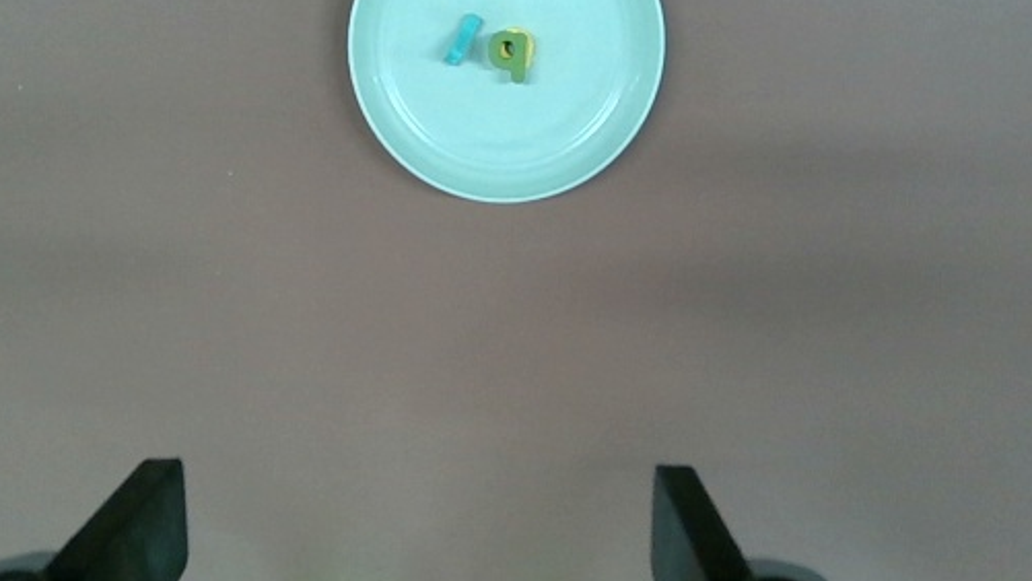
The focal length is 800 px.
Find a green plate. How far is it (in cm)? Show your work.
Position in the image: (431, 120)
Endpoints: (349, 44), (666, 44)
Apparent size = 666 - 349 = 317 px
True size ≈ 20.0 cm
Depth = focal length × true size / apparent size = 800 × 20.0 / 317 = 50.5 cm
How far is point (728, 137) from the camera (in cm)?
54.2
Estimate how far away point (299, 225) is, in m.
0.558
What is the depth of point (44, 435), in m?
0.607
